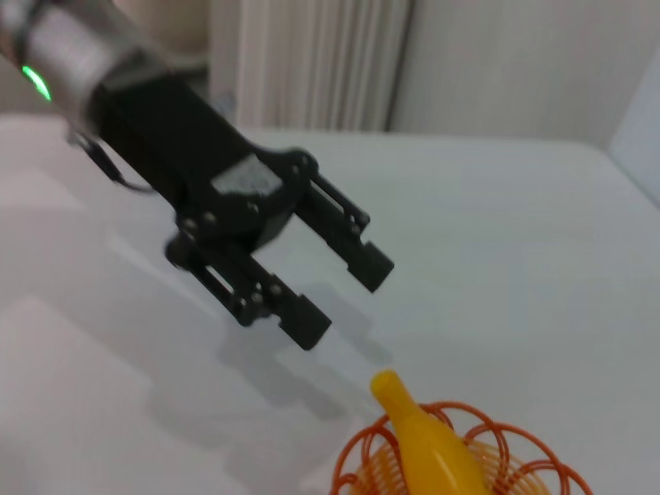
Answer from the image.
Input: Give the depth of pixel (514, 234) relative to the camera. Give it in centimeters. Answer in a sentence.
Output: Pixel (514, 234) is at a depth of 50.8 cm.
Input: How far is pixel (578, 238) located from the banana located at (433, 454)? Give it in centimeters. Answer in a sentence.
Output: The Euclidean distance from pixel (578, 238) to the banana located at (433, 454) measures 30.8 cm.
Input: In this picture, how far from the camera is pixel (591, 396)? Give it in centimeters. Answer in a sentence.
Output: From the lens, pixel (591, 396) is about 38.4 cm away.
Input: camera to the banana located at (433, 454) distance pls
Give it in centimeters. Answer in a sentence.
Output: The camera is separated from the banana located at (433, 454) by 27.1 cm.
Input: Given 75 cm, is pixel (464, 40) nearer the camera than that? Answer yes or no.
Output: no
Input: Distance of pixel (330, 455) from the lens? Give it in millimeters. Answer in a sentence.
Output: Along the camera's viewing axis, pixel (330, 455) is 326 mm out.
